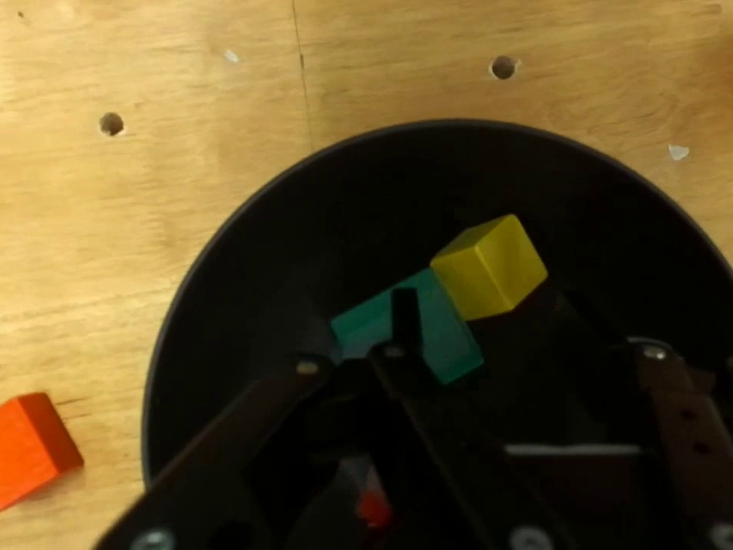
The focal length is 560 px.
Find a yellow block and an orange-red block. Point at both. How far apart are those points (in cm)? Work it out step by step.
Yellow block: pixel (490, 268), depth ~ 16.6 cm
Orange-red block: pixel (11, 454), depth ~ 20.2 cm
Gap in the image plane ~ 17.9 cm
Depth gap = 20.2 - 16.6 = 3.6 cm
Distance = sqrt(gap in the image plane**2 + depth gap**2) = sqrt(17.9**2 + 3.6**2) = 18.3 cm
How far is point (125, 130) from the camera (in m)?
0.23
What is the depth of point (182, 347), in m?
0.16
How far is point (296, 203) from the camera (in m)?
0.16
